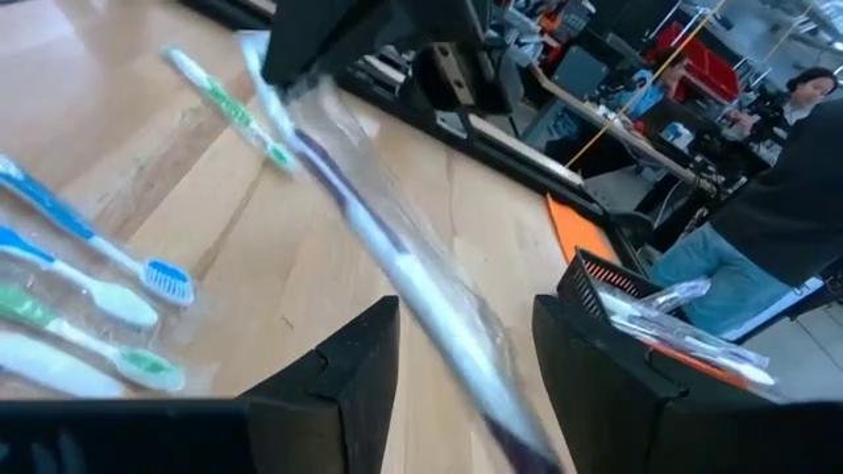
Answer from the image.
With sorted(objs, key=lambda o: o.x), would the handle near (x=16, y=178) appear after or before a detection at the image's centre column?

before

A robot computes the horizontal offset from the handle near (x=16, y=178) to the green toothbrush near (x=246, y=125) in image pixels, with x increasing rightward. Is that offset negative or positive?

positive

